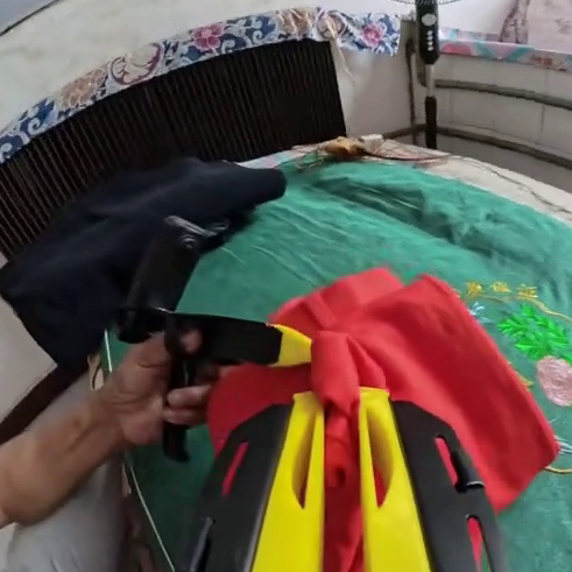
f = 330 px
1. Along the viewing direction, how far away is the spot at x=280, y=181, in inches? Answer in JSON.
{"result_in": 28.5}
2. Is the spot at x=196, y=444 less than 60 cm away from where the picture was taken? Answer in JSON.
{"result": true}
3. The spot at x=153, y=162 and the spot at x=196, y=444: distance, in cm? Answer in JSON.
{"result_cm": 97.6}
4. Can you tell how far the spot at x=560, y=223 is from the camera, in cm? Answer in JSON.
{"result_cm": 44.7}
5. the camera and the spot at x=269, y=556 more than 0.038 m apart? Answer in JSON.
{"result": true}
